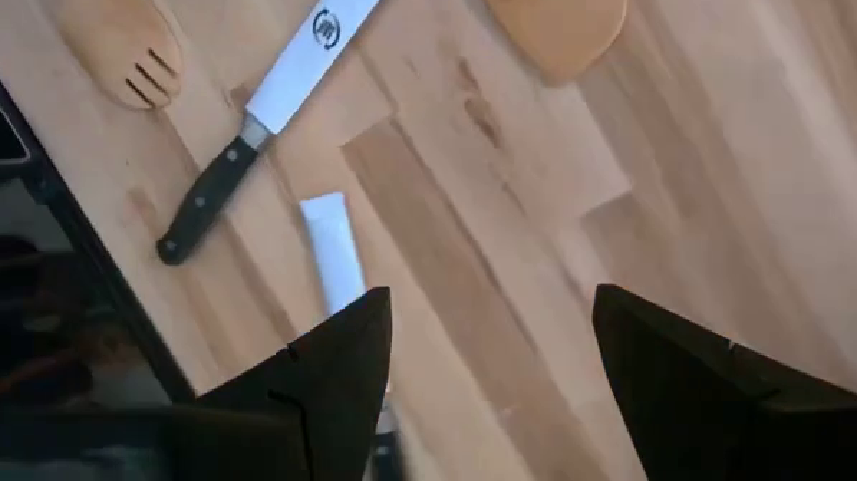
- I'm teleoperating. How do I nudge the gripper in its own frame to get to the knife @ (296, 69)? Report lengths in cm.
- left by 10.1 cm / up by 4.6 cm / forward by 17.6 cm
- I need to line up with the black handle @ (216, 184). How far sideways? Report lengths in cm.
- left by 15.3 cm
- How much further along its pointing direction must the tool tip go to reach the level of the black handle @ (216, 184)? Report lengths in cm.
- approx. 16.7 cm
